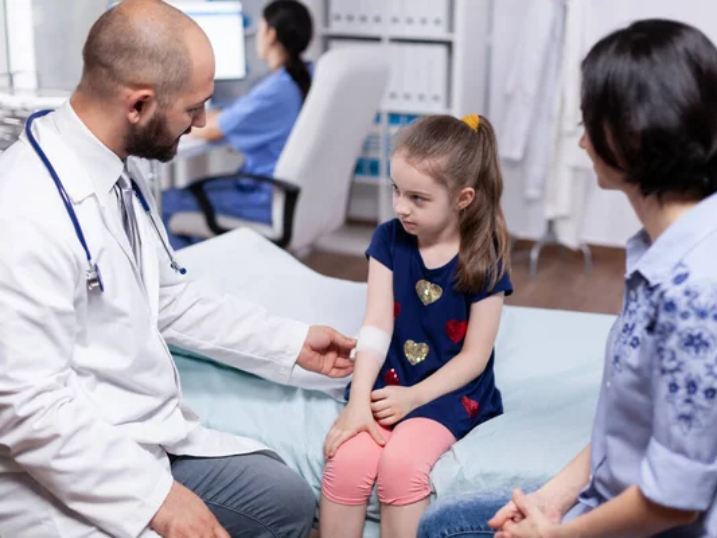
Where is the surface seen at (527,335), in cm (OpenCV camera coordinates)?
(39, 15, 222)

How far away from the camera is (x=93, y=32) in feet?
4.80

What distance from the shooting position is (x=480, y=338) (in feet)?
5.69

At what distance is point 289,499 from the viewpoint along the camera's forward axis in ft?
5.36

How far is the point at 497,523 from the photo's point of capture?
120 cm

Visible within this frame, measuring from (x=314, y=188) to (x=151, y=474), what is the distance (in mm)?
2014

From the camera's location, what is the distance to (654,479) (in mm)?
969

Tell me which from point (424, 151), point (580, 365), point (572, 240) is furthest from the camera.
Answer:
point (572, 240)

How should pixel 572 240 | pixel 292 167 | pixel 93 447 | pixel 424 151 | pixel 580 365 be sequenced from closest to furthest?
pixel 93 447
pixel 424 151
pixel 580 365
pixel 292 167
pixel 572 240

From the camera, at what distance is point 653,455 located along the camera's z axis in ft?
3.18

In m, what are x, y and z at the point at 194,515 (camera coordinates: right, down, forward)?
(-0.24, 0.36, 1.43)

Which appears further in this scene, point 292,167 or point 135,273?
point 292,167

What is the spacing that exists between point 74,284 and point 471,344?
0.71m

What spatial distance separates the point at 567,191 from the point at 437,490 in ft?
8.31

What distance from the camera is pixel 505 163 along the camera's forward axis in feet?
14.5

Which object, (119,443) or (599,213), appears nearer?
(119,443)

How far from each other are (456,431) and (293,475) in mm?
301

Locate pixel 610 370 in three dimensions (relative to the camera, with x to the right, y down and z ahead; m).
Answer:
(0.28, 0.11, 1.07)

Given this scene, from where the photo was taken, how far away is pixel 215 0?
3.80 metres

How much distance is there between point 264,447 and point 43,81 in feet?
5.95

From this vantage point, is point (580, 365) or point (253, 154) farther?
point (253, 154)

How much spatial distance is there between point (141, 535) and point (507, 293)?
777mm

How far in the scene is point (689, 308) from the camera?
3.05 ft
